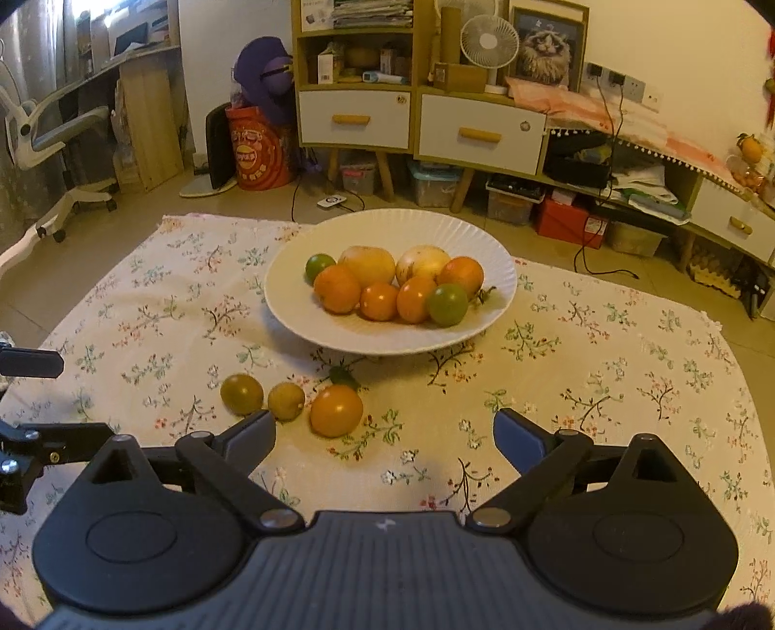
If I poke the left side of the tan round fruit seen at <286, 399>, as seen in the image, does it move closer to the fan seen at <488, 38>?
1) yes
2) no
1
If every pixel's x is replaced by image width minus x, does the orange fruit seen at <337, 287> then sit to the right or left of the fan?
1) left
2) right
2
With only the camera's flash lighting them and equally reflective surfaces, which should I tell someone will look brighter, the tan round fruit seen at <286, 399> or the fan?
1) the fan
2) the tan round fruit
2
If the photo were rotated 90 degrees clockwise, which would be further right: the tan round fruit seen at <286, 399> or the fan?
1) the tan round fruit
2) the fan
2
